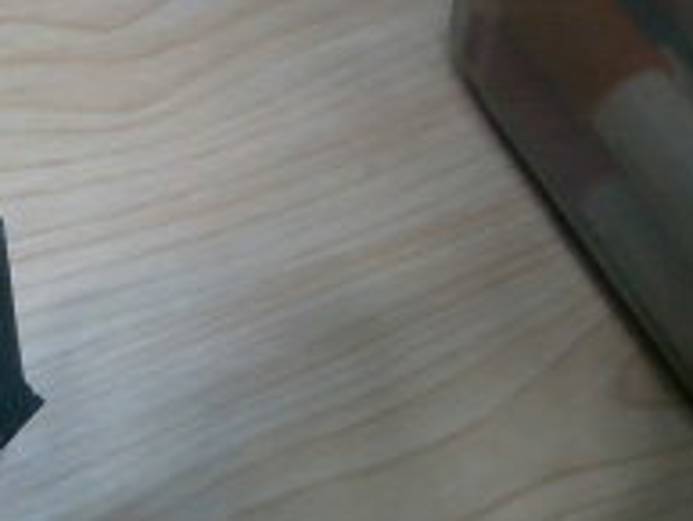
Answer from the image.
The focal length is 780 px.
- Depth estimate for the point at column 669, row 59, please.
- 11.9 cm.
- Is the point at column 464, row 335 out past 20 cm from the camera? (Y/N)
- N.
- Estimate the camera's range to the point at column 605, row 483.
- 12.8 cm.
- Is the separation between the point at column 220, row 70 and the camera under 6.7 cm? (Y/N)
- N.
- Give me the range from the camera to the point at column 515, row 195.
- 15.9 cm.
